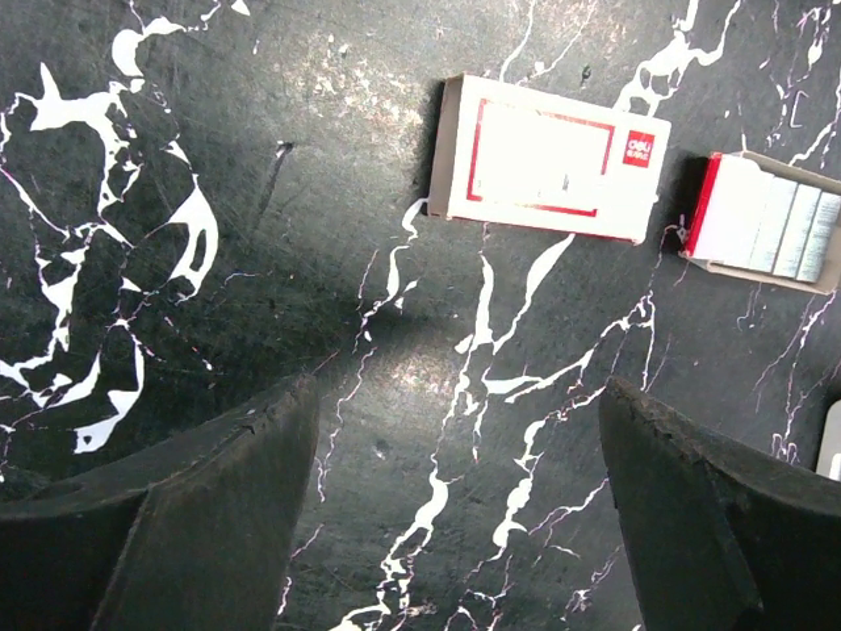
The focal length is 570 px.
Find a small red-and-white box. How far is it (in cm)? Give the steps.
Position in the image: (547, 161)
Opposite edges: (537, 227), (559, 96)
Size in the image = √((559 - 537)² + (227 - 96)²) = 133 px
Real size ≈ 3.6 cm
Depth = focal length · real size / size in the image = 570 · 3.6 / 133 = 15.4 cm
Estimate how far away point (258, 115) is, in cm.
14.6
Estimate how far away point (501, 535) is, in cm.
21.4
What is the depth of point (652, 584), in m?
0.109
